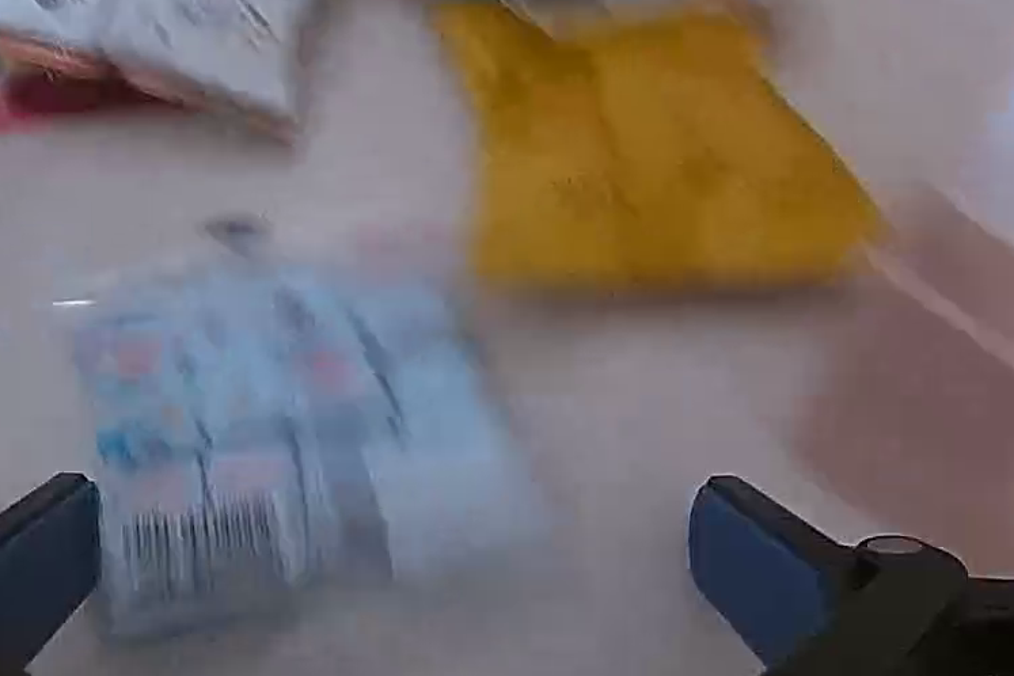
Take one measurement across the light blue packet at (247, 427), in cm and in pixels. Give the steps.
Actual size ≈ 6.9 cm
Endpoints: (97, 461), (485, 374)
Size in the image = √((485 − 97)² + (461 − 374)²) = 398 px
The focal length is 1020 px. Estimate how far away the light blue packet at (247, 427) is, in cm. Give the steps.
Distance = focal length × actual size / size in the image = 1020 × 6.9 / 398 = 17.7 cm
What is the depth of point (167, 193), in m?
0.215
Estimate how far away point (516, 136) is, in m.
0.197
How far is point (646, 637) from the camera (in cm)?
14.8
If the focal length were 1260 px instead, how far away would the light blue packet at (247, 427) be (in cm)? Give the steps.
Distance = focal length × actual size / size in the image = 1260 × 6.9 / 398 = 21.8 cm
